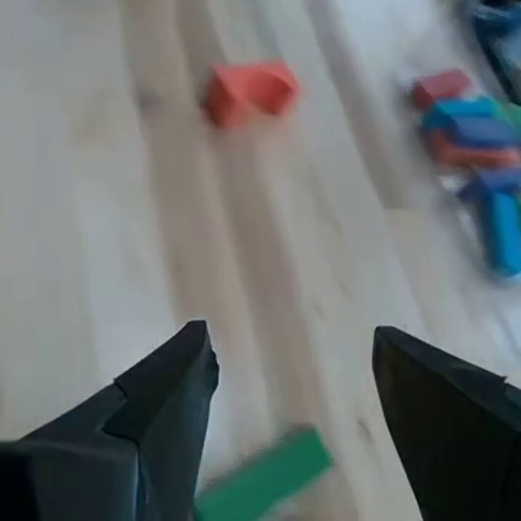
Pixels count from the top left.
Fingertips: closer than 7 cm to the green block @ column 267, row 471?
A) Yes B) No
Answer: B
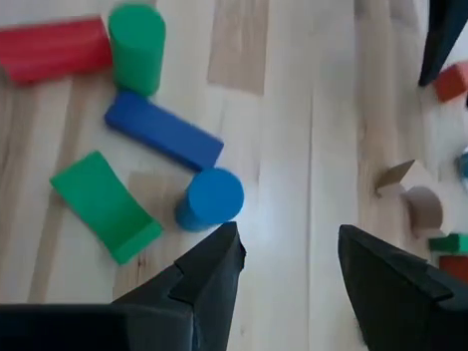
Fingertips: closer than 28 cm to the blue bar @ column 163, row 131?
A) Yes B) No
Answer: A
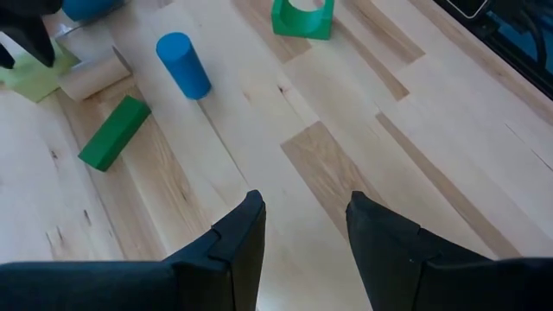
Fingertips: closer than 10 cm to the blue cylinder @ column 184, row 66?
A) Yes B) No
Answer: B
